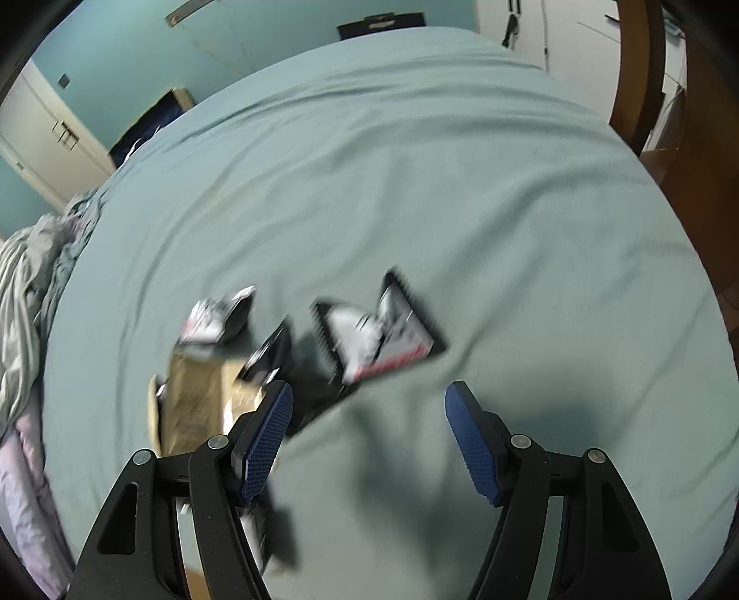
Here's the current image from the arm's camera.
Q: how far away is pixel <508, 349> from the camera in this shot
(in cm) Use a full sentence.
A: Relative to the camera, pixel <508, 349> sits at a depth of 15.4 centimetres.
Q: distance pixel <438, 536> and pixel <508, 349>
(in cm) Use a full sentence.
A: The estimated distance from pixel <508, 349> to pixel <438, 536> is 12.0 centimetres.
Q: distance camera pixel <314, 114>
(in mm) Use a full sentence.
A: Measured from the camera, pixel <314, 114> is 296 millimetres away.
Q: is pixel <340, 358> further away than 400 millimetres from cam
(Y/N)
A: N
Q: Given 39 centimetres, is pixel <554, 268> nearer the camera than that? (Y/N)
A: Y
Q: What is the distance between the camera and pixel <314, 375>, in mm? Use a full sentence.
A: Looking through the camera, pixel <314, 375> is about 159 millimetres away.
